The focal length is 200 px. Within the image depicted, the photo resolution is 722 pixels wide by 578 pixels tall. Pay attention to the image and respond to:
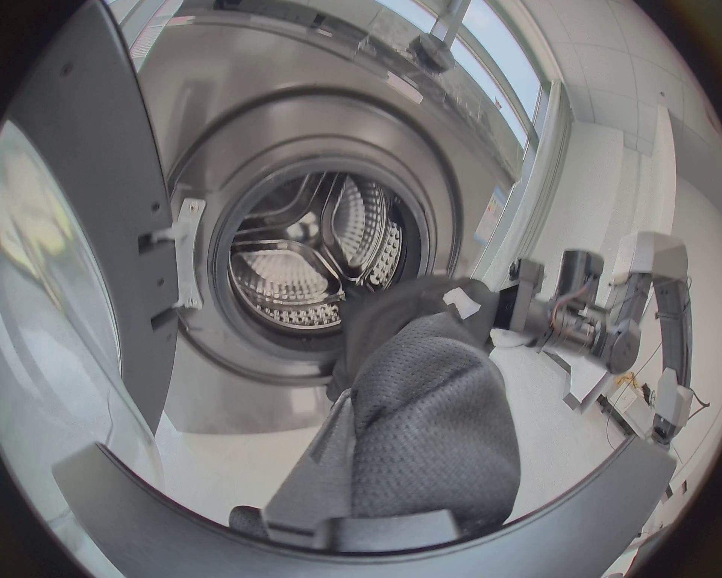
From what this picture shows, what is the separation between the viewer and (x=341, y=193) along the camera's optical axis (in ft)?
1.573

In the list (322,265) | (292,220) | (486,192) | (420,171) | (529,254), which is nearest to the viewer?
(420,171)

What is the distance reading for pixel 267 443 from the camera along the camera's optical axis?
1.256ft

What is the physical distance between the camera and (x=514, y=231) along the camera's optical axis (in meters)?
1.442

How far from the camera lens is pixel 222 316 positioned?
0.718 feet

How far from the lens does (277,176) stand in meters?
0.168

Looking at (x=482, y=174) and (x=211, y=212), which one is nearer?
(x=211, y=212)

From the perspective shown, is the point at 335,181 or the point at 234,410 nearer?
the point at 234,410

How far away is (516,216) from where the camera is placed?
1.412 m

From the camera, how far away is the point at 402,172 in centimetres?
22.4

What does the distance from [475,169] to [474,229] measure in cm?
10.8

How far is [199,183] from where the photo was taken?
142 millimetres

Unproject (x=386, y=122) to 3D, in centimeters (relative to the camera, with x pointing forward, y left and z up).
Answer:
(18.1, -2.9, 19.1)

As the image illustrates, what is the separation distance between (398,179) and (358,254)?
15.74 inches

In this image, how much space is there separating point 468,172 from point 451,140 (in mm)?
62

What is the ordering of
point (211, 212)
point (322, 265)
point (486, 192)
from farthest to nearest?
1. point (322, 265)
2. point (486, 192)
3. point (211, 212)

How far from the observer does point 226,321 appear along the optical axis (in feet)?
0.735

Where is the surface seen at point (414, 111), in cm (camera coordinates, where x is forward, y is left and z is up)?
(17.6, -6.3, 20.8)

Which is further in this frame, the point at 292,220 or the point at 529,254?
the point at 529,254

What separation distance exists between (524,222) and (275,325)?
201.9cm

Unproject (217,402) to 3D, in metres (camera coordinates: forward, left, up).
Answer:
(0.278, 0.265, -0.211)

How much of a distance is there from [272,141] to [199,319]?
0.231 meters

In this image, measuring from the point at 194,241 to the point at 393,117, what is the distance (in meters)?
0.261
